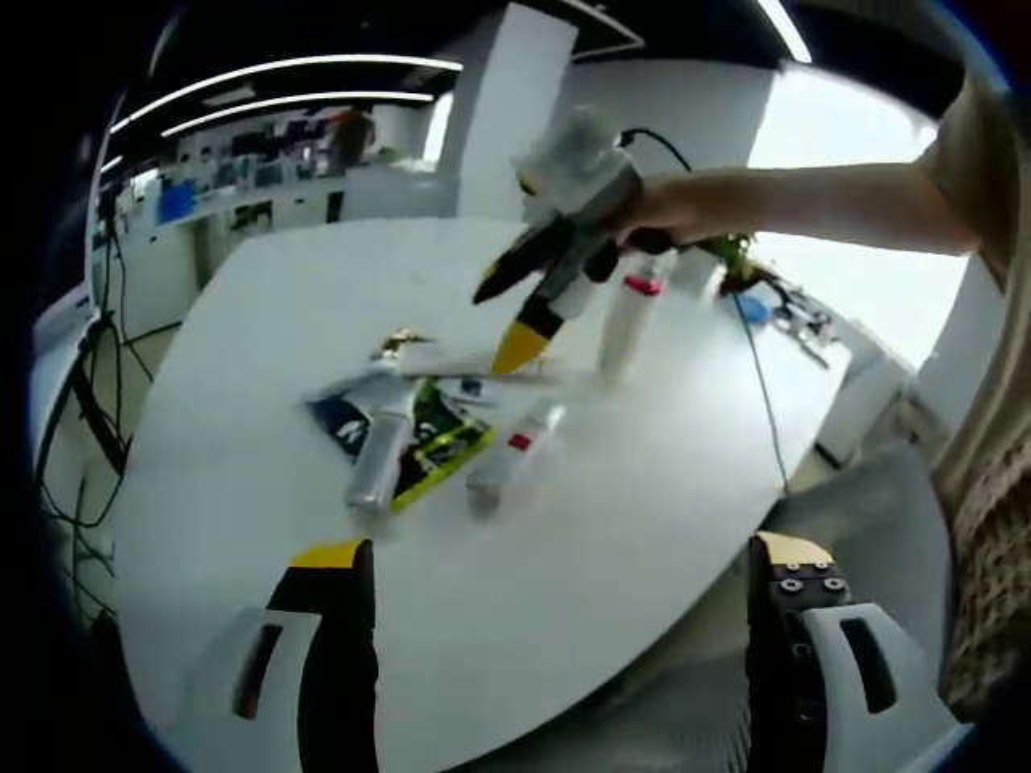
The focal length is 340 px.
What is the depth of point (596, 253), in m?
0.21
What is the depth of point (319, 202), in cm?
147.5
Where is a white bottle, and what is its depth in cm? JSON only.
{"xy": [638, 290], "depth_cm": 33.6}
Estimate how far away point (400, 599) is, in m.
0.17
